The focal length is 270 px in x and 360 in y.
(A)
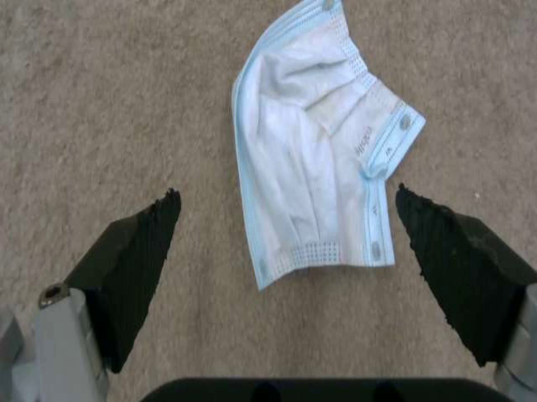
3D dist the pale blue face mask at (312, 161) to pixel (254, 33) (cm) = 7.5
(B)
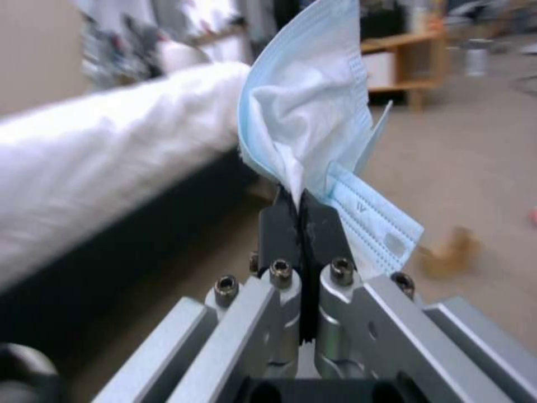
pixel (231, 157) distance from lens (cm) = 106.6
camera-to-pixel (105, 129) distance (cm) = 73.2
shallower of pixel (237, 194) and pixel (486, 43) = pixel (237, 194)
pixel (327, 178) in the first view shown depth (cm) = 15.3
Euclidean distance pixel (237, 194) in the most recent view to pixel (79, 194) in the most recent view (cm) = 57.3
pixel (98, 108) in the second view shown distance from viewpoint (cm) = 75.2
